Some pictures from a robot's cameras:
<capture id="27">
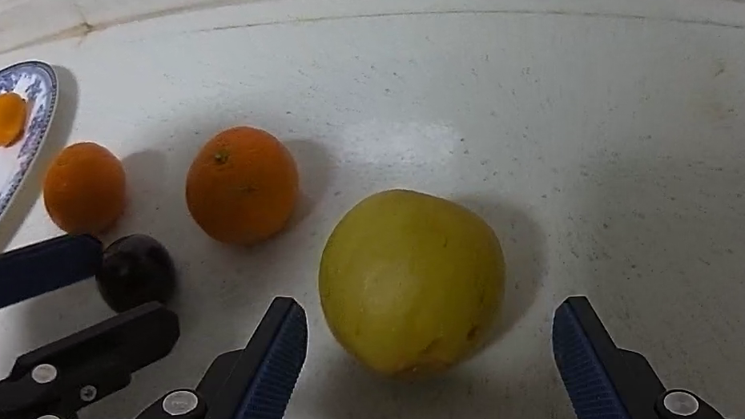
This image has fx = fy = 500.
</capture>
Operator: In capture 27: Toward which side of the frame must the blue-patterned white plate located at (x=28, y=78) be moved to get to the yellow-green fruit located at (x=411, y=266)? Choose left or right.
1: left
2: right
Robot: 2
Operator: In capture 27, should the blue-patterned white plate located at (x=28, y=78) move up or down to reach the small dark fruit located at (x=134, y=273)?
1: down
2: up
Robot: 1
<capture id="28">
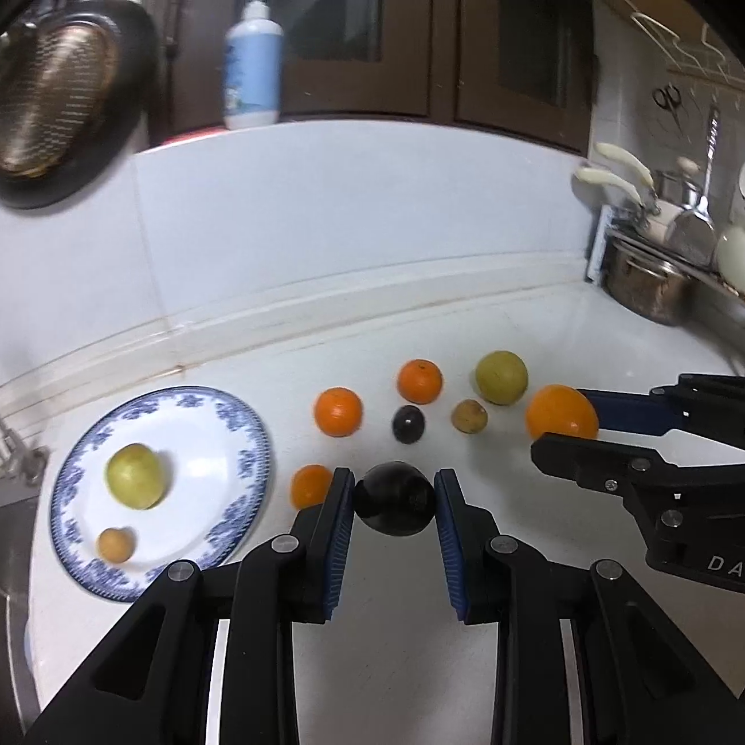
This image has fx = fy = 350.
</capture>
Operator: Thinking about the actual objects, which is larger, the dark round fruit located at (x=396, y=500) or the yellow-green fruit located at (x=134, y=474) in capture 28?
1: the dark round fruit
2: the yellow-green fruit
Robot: 2
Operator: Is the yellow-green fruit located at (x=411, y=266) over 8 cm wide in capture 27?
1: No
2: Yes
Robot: 1
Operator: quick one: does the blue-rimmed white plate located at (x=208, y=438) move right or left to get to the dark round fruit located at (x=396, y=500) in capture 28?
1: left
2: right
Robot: 2
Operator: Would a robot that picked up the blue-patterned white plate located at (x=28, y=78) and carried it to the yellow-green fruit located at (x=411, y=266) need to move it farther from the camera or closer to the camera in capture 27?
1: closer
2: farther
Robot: 1
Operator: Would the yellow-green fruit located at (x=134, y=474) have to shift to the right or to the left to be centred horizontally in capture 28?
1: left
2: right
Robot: 2
